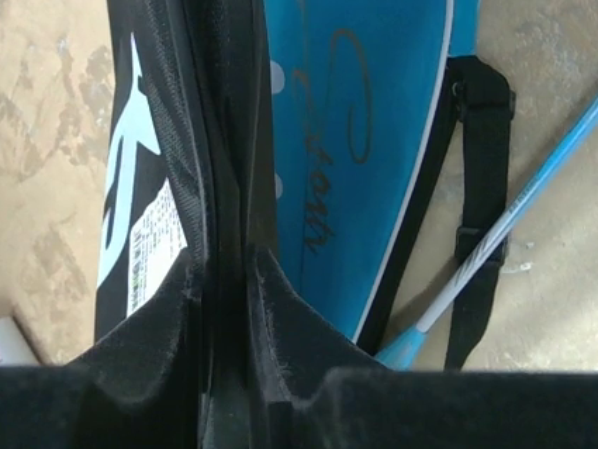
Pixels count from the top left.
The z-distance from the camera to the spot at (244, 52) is 128 mm.
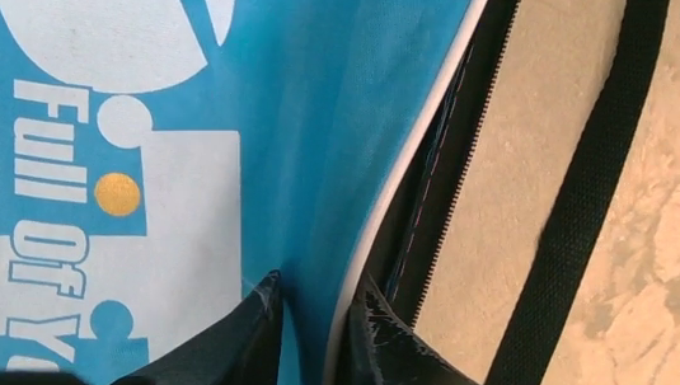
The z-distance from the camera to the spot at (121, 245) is 162 mm.
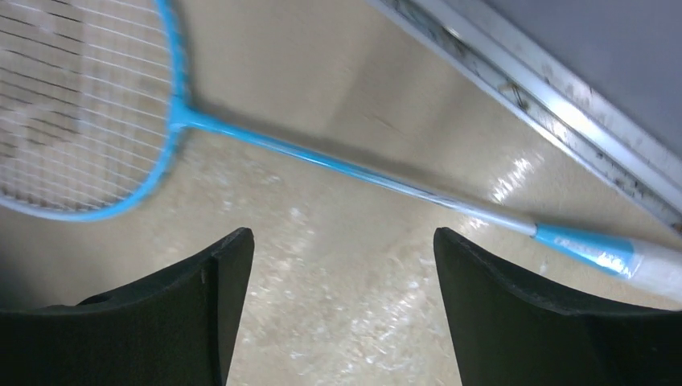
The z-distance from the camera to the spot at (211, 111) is 203 mm.
